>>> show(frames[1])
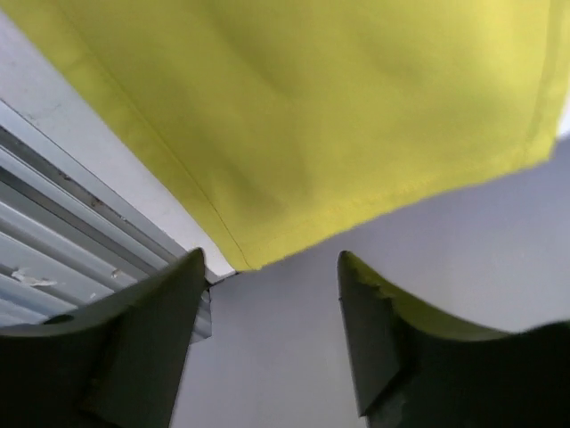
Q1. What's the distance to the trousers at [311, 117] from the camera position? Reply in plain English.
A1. About 5.8 in from the camera.

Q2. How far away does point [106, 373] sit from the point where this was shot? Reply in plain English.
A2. It's roughly 2.7 in from the lens.

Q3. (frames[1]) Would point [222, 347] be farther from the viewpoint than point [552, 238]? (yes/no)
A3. Yes

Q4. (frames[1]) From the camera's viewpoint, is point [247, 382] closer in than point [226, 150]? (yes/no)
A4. No

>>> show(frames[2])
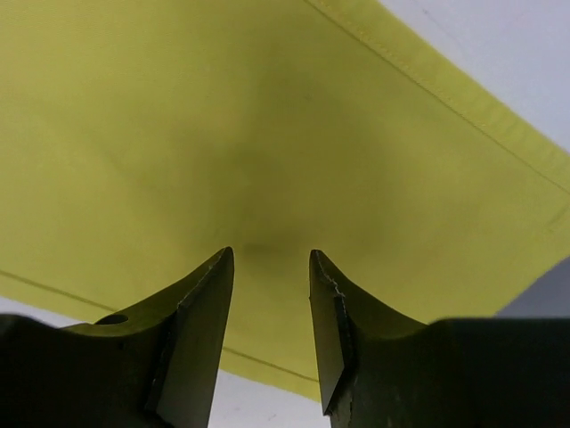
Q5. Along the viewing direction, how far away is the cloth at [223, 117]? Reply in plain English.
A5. 5.3 in from the camera.

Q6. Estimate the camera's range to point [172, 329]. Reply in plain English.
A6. About 2.9 in.

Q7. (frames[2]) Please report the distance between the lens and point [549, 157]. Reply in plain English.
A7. 5.9 in, roughly.

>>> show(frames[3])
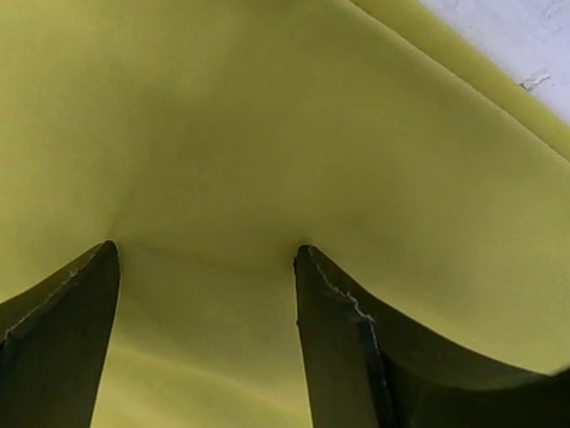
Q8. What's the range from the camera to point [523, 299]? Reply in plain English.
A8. About 6.2 in from the camera.

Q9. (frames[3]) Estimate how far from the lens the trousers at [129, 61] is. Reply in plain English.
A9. Close to 4.8 in.

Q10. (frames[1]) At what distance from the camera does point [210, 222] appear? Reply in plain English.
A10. Roughly 7.2 in from the viewpoint.

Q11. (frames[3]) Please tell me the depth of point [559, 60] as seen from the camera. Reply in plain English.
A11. Depth: 4.8 in.

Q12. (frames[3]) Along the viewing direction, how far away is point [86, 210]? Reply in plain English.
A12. It's 5.6 in away.

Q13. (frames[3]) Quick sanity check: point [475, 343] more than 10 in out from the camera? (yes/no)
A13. No

